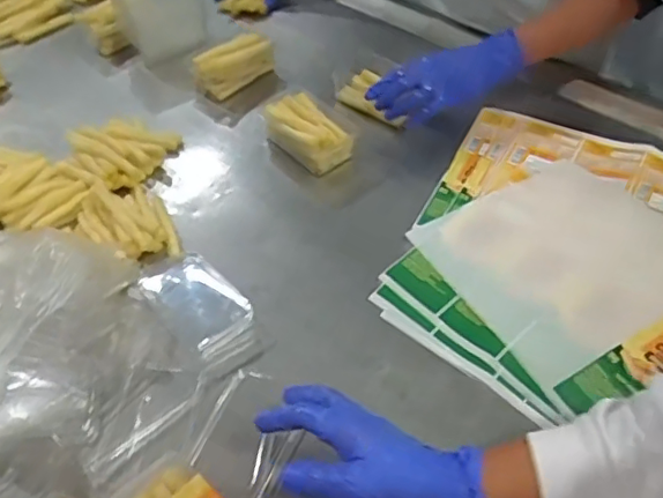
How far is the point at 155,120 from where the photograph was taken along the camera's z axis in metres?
0.85

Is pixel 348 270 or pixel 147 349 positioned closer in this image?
pixel 147 349

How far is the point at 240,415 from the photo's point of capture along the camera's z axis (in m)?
0.58

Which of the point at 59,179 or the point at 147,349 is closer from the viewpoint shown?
the point at 147,349

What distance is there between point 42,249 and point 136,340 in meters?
0.12

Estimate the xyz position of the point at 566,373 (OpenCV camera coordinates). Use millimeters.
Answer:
(215, 114, 597)

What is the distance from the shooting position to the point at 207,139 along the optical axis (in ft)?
2.71

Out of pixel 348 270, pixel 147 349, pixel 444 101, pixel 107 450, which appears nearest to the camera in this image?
pixel 107 450

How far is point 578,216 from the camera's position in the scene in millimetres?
695

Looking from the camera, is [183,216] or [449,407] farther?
[183,216]

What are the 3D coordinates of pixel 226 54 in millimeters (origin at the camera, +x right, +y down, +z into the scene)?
(-139, -257, 860)

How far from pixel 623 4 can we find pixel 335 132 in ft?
1.20

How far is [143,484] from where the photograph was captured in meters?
0.45

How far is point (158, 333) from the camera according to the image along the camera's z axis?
63.0cm

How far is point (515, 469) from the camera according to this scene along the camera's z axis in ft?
1.32

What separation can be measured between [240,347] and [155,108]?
0.42 meters

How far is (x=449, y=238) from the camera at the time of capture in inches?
26.85

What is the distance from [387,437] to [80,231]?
1.417 feet

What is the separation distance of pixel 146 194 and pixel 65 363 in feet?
0.77

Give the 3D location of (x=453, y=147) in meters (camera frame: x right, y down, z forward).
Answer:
(0.156, -0.130, 0.839)

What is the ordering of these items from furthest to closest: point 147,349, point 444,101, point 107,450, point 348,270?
point 444,101
point 348,270
point 147,349
point 107,450

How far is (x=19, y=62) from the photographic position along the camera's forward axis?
96.1 centimetres

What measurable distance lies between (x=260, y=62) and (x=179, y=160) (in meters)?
0.18
